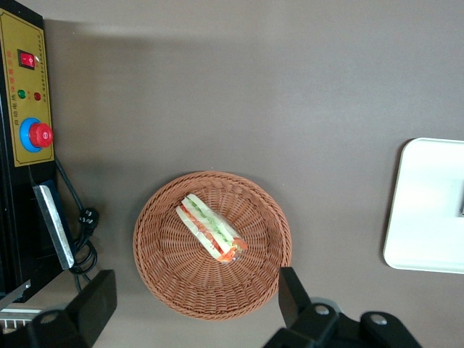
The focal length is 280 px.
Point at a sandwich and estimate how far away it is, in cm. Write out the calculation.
Pixel: (212, 227)
Edge pixels: (198, 240), (221, 216)
Apparent size = sqrt((221 - 198)^2 + (240 - 216)^2) = 33 px
Real size ≈ 5.6 cm
Depth = focal length * real size / apparent size = 280 * 5.6 / 33 = 47.5 cm
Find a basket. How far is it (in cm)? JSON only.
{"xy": [175, 290], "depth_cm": 56.1}
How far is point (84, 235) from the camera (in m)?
0.552
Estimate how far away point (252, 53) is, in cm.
51.3
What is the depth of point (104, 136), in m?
0.542
